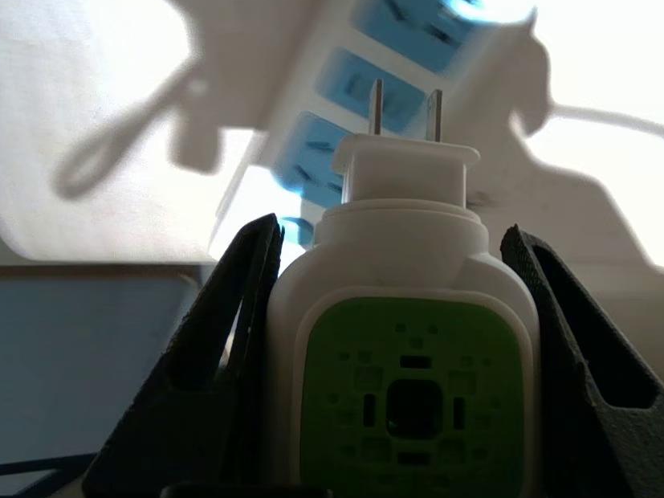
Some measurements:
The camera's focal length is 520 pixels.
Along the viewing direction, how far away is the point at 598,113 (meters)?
0.215 m
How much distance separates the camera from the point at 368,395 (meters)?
0.076 m
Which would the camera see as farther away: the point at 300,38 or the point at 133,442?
the point at 300,38
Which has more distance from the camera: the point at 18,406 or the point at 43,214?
the point at 18,406
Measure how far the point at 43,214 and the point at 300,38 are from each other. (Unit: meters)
0.169 m
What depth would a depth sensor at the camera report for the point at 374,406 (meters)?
0.076 m
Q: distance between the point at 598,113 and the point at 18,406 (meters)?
1.243 m
